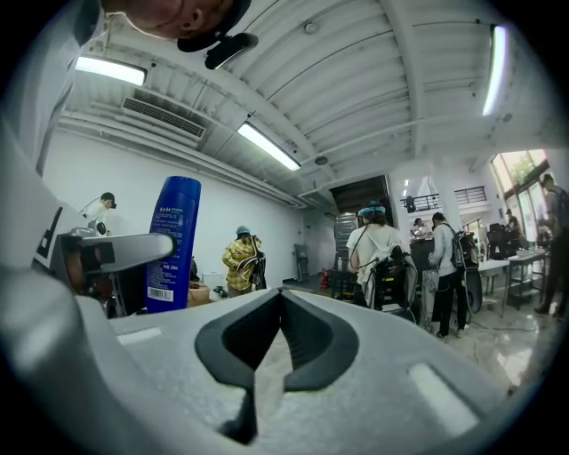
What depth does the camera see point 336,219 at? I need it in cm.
Depth: 287.1 cm.
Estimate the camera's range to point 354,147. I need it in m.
It's roughly 2.012 m from the lens.
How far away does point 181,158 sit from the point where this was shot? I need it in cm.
191.8 cm.
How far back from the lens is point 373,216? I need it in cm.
About 91.5 cm from the camera.
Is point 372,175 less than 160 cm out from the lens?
No
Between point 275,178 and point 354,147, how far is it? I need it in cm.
185.6 cm or so.
